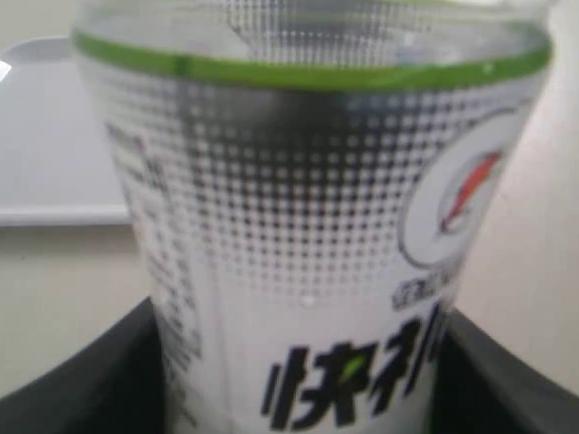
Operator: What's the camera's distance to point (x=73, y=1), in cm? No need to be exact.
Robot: 47 centimeters.
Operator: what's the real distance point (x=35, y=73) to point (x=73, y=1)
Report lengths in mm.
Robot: 134 millimeters.
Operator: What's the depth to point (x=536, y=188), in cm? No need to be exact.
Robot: 25 centimeters.
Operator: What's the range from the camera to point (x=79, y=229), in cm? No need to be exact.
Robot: 27 centimeters.
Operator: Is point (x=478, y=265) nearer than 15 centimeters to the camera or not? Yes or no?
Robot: No.
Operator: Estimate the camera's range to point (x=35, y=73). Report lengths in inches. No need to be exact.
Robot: 15 inches.
